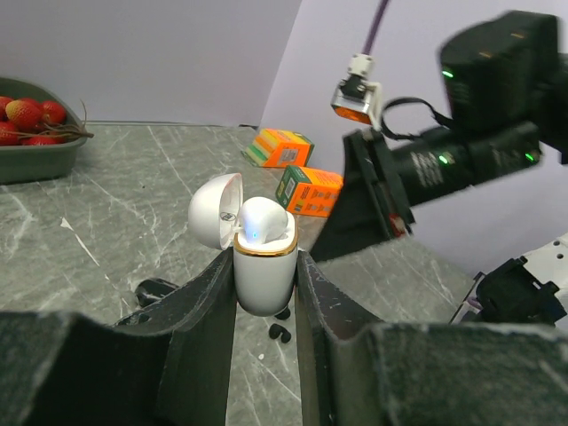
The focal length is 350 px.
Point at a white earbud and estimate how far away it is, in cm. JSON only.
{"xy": [263, 216], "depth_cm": 11.8}
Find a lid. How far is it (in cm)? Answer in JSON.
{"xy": [216, 203], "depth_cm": 12.9}
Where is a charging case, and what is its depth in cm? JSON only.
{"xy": [264, 266], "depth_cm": 11.4}
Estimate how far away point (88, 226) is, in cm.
44.7
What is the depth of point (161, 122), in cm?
82.3
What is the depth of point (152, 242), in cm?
46.5
